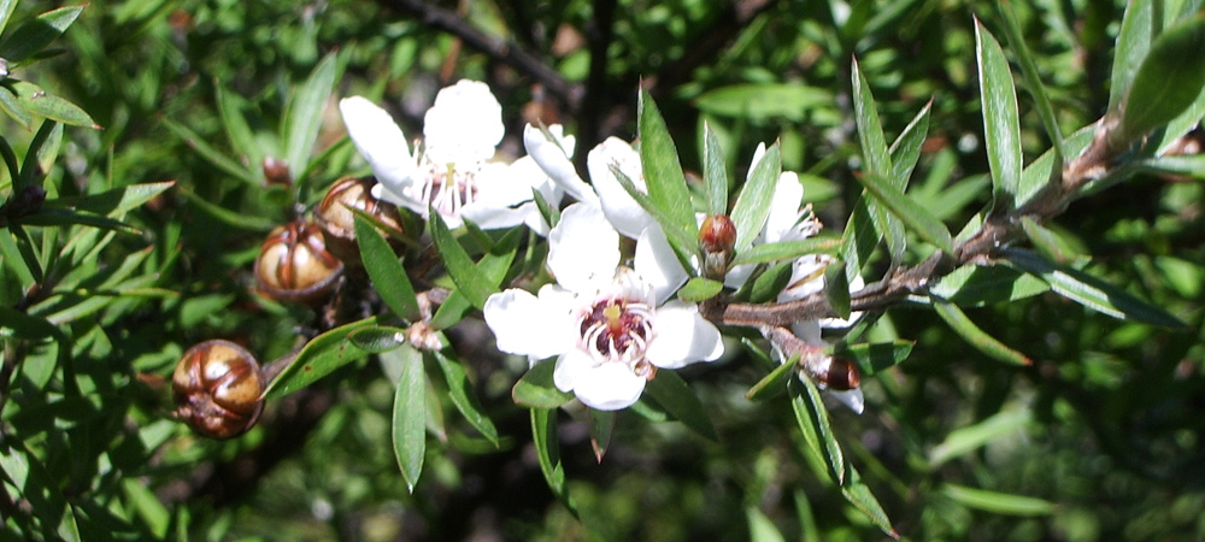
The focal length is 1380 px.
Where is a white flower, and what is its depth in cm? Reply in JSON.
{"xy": [603, 314], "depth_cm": 8.9}
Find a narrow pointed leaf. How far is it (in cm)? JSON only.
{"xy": [999, 118], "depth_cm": 8.2}
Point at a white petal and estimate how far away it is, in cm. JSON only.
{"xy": [613, 189], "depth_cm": 8.6}
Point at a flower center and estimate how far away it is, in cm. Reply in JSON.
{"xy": [618, 334], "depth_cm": 9.0}
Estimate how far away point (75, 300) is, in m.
0.107
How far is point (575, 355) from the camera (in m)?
0.087
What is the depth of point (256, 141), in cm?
12.7
